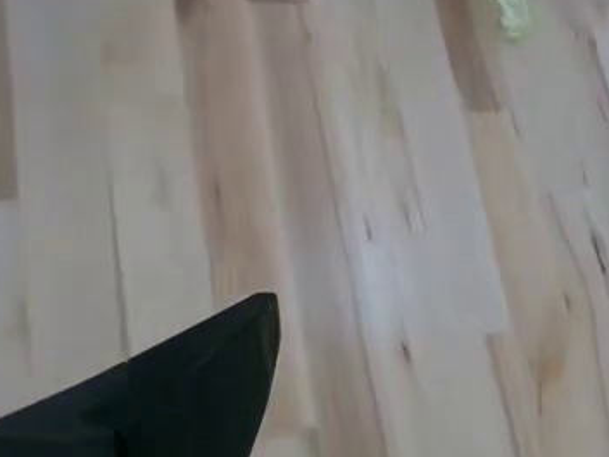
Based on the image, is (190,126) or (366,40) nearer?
(190,126)

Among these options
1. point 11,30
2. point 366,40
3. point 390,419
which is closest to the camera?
point 390,419

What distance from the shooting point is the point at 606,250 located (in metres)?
0.363

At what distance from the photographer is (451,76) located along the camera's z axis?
378 millimetres

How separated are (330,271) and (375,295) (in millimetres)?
30

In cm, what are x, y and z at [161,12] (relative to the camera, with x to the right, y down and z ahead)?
(-8.4, -13.0, 35.7)

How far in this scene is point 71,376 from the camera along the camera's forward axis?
0.302 m

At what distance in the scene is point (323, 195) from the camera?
34.4 centimetres

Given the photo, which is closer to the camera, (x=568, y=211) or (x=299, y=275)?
(x=299, y=275)

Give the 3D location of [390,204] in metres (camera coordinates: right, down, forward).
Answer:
(0.054, -0.015, 0.348)

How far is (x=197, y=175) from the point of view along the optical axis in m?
0.336

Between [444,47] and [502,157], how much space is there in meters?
0.089

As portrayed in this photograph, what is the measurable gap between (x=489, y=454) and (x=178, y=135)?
0.851 ft

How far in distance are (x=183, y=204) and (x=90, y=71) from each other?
9.2 centimetres

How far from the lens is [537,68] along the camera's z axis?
1.286ft

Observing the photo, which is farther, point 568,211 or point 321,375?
point 568,211

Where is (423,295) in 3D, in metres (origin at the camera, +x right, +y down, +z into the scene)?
(0.073, 0.041, 0.337)

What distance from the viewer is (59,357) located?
0.994 ft

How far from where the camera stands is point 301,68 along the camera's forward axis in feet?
1.188

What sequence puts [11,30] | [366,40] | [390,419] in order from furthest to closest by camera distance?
[366,40]
[11,30]
[390,419]

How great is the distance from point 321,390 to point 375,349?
0.038 metres

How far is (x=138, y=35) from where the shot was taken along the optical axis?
1.153ft

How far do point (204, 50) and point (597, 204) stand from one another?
283mm
